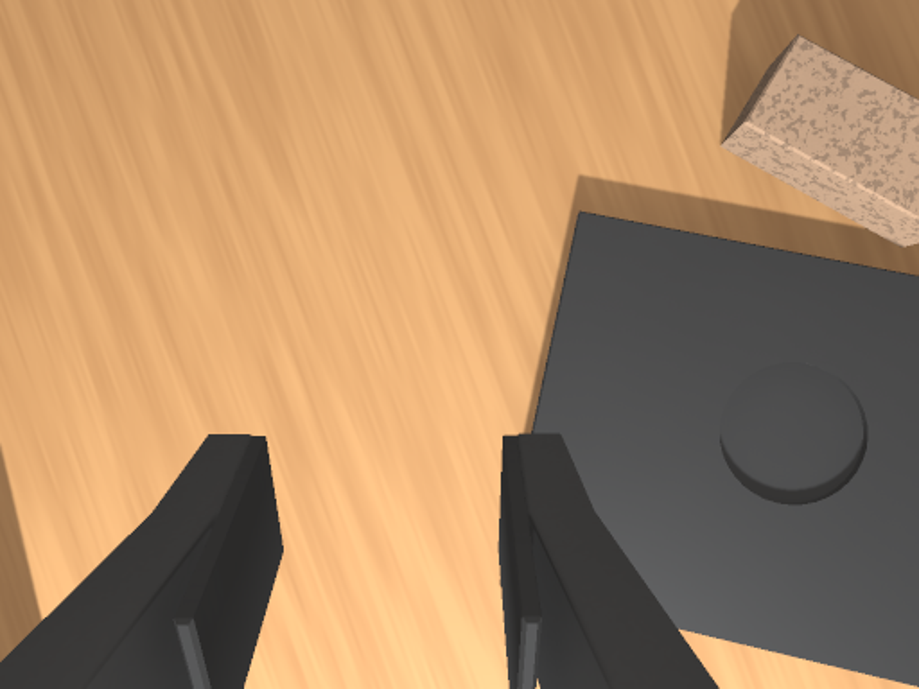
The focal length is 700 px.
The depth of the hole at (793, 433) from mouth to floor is 0.3 centimeters.
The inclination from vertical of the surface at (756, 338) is 90 degrees.
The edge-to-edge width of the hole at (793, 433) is 5.0 centimeters.
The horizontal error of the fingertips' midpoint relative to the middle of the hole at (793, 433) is 11.4 centimeters.
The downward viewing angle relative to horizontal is 85 degrees.
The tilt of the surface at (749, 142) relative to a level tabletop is 90 degrees.
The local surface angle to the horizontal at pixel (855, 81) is 0 degrees.
